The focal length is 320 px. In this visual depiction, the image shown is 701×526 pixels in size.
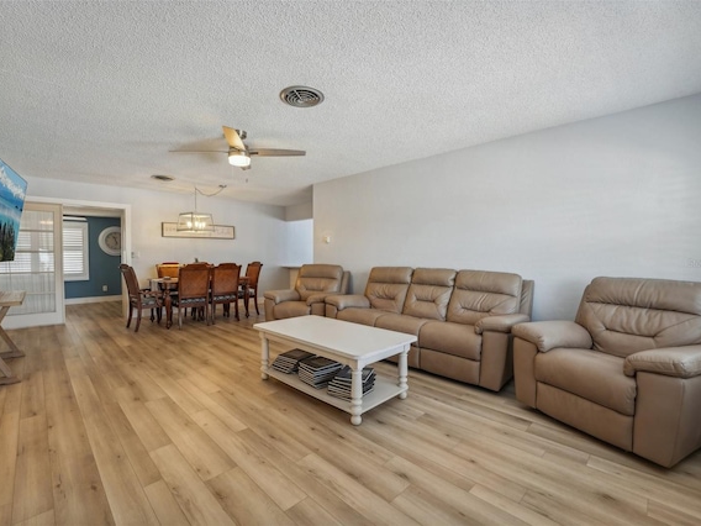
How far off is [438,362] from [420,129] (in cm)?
215

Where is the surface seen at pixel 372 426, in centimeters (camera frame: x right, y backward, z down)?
(13, -211, 106)

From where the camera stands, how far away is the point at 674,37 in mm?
1854

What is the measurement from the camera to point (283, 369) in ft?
8.81

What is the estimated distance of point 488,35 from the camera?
1763 mm

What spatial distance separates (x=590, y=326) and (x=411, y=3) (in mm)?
2526

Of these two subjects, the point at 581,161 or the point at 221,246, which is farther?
the point at 221,246

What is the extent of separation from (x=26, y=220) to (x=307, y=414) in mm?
5291

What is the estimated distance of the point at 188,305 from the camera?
15.4 ft

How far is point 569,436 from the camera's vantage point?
207cm

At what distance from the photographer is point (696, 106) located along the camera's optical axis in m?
2.49

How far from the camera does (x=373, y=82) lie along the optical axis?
7.27 feet

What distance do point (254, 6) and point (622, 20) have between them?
183 centimetres

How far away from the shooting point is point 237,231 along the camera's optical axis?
6.90 meters

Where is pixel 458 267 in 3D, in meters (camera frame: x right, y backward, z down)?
(1.24, -3.82, 0.05)

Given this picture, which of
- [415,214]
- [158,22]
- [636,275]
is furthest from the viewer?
[415,214]

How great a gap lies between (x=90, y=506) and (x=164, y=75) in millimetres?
2385

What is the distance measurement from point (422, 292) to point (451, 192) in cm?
122

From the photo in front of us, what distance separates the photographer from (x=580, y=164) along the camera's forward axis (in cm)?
298

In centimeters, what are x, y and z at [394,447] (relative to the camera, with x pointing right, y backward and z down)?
(25, -189, 107)

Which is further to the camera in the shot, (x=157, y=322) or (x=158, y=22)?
(x=157, y=322)

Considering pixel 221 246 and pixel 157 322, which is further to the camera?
pixel 221 246

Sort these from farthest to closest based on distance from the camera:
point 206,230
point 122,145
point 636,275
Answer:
point 206,230 > point 122,145 > point 636,275
